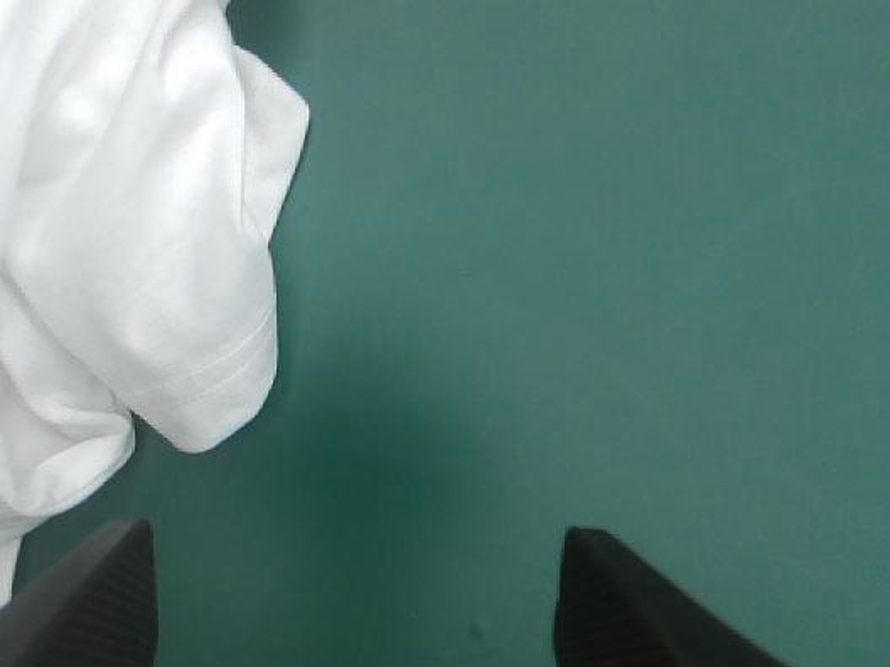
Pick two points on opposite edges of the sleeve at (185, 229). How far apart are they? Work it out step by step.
True size: about 10.2 cm
Opposite edges: (110, 388), (263, 65)
Size in the image = sqrt((263 - 110)^2 + (388 - 65)^2) = 357 px
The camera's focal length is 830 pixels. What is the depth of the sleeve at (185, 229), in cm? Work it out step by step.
Distance = focal length * true size / size in the image = 830 * 10.2 / 357 = 23.7 cm
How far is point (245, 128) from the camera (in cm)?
23.7
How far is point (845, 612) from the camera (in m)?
0.25
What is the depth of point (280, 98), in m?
0.24
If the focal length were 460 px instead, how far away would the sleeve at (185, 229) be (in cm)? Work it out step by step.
Distance = focal length * true size / size in the image = 460 * 10.2 / 357 = 13.1 cm
